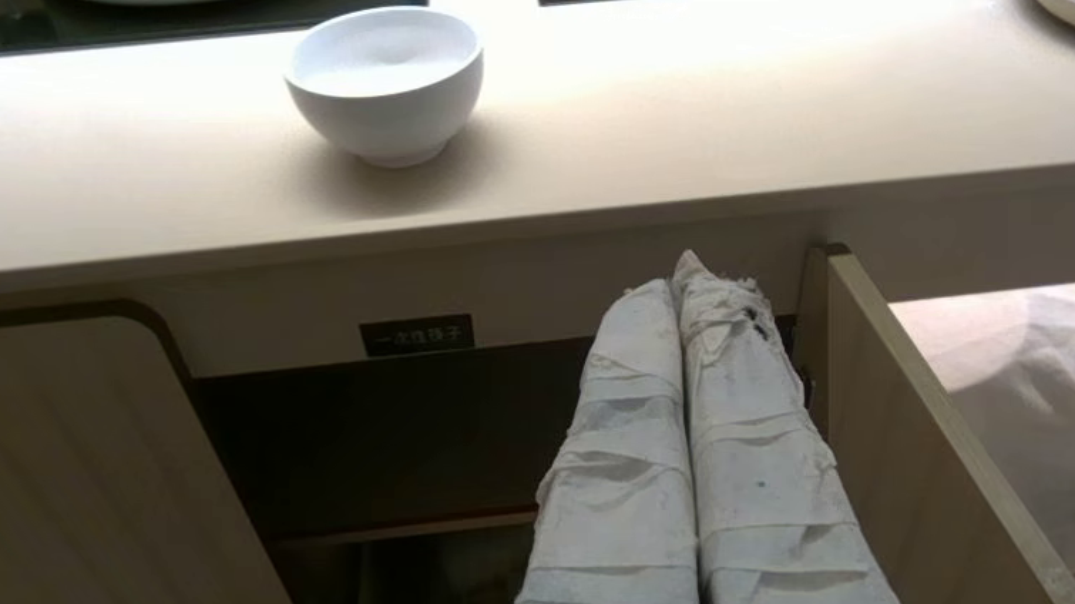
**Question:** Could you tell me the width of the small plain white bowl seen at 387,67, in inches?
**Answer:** 4.1 inches

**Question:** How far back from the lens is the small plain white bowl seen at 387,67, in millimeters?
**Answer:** 574 millimeters

